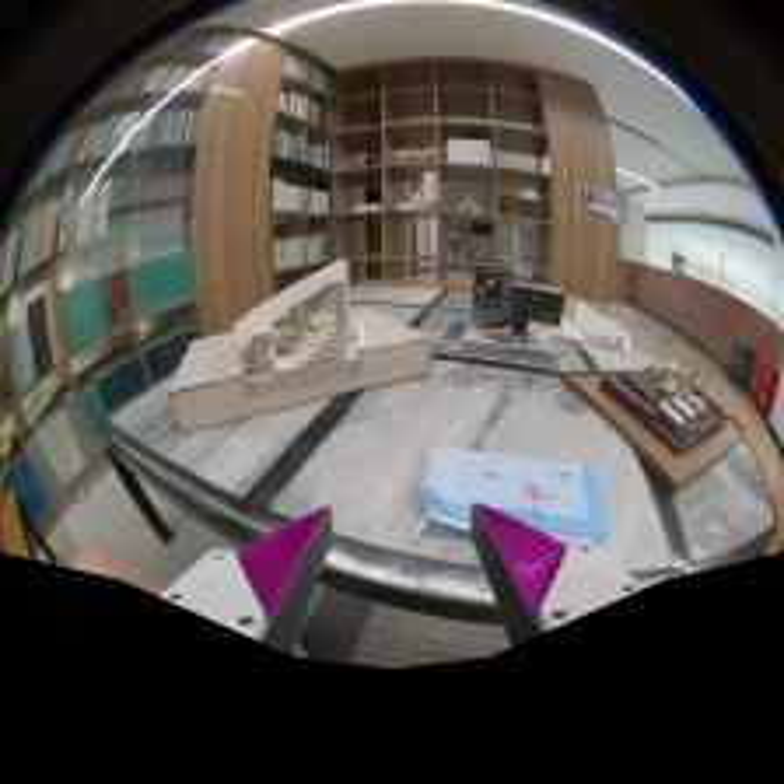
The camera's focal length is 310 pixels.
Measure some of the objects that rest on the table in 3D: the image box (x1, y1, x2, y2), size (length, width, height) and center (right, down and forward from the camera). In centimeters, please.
1. folded light blue towel: [420, 448, 609, 542]; [25.4, 12.8, 2.3]; [16.3, 13.1, 35.2] cm

